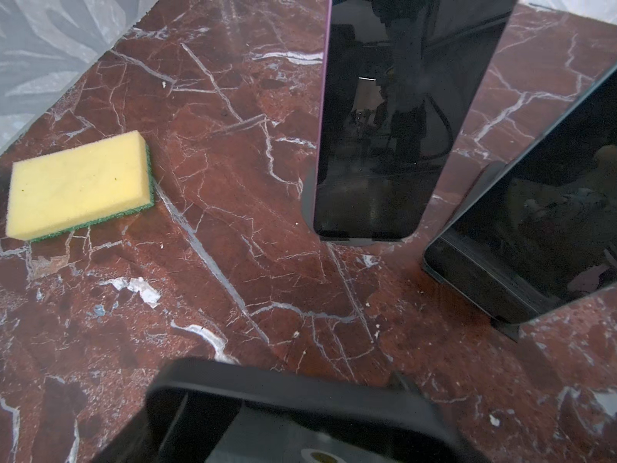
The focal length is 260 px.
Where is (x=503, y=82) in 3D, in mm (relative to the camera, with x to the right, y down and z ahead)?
(198, -143, 288)

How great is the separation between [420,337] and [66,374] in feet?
0.865

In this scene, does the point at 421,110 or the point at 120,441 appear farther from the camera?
the point at 421,110

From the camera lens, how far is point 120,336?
0.619 ft

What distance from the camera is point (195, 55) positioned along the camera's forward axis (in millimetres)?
297

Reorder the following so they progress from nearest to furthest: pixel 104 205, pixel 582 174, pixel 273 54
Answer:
1. pixel 582 174
2. pixel 104 205
3. pixel 273 54

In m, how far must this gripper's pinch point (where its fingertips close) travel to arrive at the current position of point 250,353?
0.106

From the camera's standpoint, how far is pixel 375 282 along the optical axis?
0.211 meters

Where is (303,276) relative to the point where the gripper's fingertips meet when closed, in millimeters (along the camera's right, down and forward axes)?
(5, -17, 117)

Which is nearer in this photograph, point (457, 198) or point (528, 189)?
point (528, 189)

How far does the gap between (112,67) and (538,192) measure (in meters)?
0.409

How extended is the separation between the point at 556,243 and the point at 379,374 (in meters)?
0.125

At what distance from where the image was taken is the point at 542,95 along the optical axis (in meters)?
0.282

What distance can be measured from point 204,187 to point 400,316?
0.196 metres

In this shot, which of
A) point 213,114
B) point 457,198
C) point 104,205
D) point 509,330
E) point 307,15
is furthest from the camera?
point 307,15

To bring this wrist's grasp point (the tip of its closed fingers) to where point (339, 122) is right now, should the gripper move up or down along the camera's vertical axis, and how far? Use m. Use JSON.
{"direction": "up", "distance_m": 0.102}

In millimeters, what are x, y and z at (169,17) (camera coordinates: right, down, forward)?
(-178, -256, 320)

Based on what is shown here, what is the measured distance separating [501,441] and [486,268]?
0.345ft

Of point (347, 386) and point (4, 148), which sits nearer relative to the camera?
point (347, 386)

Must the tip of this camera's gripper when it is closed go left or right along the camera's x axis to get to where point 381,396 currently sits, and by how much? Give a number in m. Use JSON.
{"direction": "right", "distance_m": 0.026}

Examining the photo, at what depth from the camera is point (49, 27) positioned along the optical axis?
0.298m

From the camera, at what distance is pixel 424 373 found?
7.46 inches

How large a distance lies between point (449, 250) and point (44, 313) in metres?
0.310

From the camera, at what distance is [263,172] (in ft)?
0.796

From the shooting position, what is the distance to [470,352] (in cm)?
19.6

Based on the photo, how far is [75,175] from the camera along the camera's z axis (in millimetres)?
211

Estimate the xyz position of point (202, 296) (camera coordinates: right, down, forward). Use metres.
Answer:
(-0.086, 0.048, 0.202)
